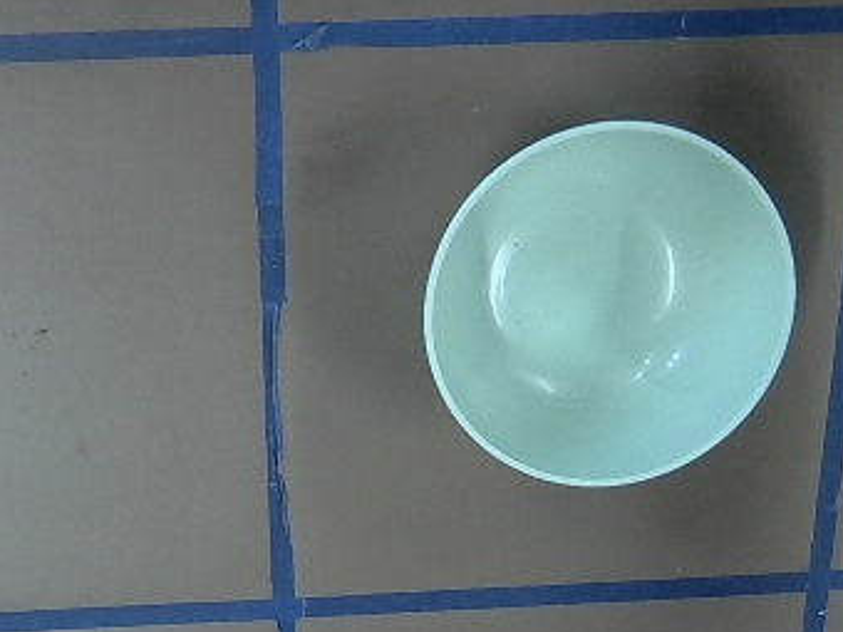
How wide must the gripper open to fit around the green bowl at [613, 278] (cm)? 13.5
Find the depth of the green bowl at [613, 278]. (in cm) 46.4
